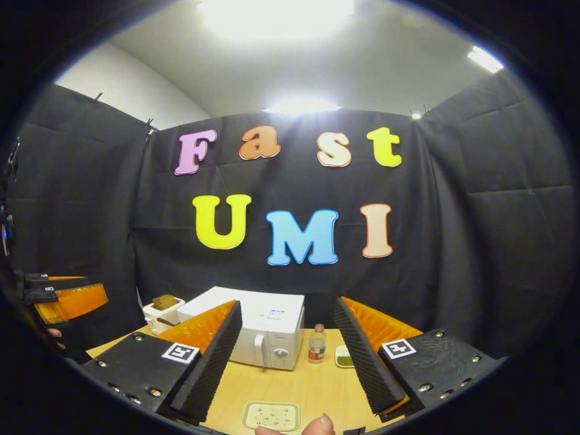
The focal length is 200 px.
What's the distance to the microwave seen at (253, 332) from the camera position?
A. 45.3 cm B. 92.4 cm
A
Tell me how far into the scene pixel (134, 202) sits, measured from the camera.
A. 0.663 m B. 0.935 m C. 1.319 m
B
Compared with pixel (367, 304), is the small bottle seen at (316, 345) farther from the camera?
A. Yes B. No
B
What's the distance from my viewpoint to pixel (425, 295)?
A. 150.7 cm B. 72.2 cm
B
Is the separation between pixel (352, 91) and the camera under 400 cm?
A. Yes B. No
A
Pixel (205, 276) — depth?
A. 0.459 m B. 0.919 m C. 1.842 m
B
